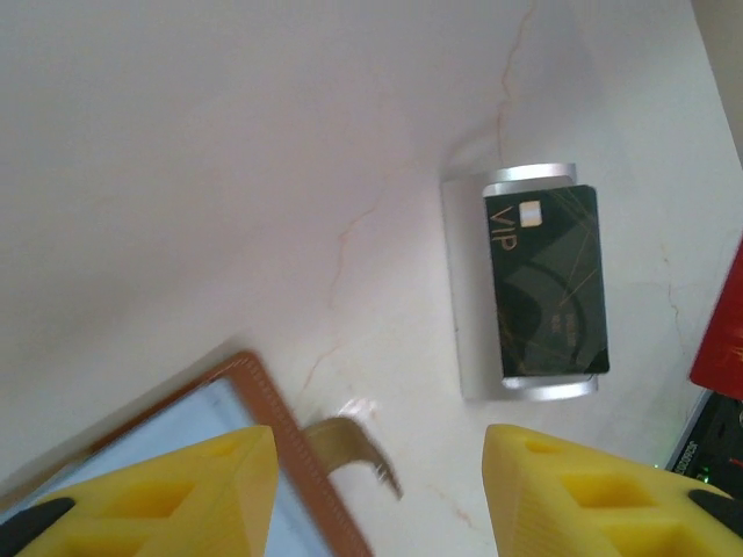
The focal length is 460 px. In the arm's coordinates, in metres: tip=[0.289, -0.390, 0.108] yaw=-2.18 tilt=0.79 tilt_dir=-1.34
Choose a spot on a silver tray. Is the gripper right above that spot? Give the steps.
Silver tray: at (470, 354)
Spot straight below the gripper: (251, 399)
Error right in the image ≈ 0.108 m
Error up in the image ≈ 0.012 m
Image right, in the arm's axes = (cos(yaw), sin(yaw)) = (cos(-2.18), sin(-2.18)) = (-0.572, -0.820)
Image up, in the arm's axes = (-sin(yaw), cos(yaw)) = (0.820, -0.572)
Move = error right × image right + error up × image up = 0.108 × (-0.572, -0.820) + 0.012 × (0.820, -0.572) = (-0.052, -0.095) m
Target = tip + move = (0.289, -0.390) + (-0.052, -0.095) = (0.237, -0.485) m
Distance to move = √((-0.052)² + (-0.095)²) = 0.108 m
Lined up (within 0.02 m)? 0.108 ≥ 0.02, so no
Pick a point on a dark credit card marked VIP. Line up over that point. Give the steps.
Dark credit card marked VIP: at (546, 284)
Spot straight below the gripper: (251, 399)
Error right in the image ≈ 0.124 m
Error up in the image ≈ 0.044 m
Image right, in the arm's axes = (cos(yaw), sin(yaw)) = (cos(-2.18), sin(-2.18)) = (-0.572, -0.820)
Image up, in the arm's axes = (-sin(yaw), cos(yaw)) = (0.820, -0.572)
Move = error right × image right + error up × image up = 0.124 × (-0.572, -0.820) + 0.044 × (0.820, -0.572) = (-0.035, -0.127) m
Target = tip + move = (0.289, -0.390) + (-0.035, -0.127) = (0.254, -0.517) m
Distance to move = √((-0.035)² + (-0.127)²) = 0.132 m
Lined up to begin with (within 0.02 m)? 0.132 ≥ 0.02, so no
